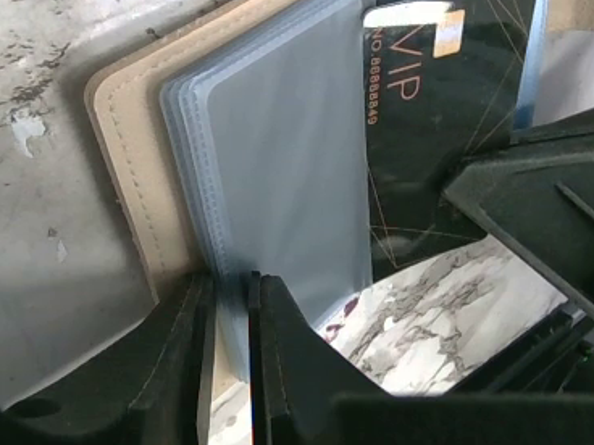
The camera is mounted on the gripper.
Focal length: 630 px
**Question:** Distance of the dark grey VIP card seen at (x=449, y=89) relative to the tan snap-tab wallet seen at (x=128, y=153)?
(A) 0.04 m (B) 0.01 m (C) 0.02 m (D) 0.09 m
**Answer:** (D)

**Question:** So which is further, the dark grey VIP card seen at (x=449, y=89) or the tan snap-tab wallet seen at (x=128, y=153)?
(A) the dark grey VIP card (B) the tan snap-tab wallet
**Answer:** (A)

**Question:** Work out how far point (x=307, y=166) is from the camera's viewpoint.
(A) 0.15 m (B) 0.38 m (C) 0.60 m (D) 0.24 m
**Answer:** (A)

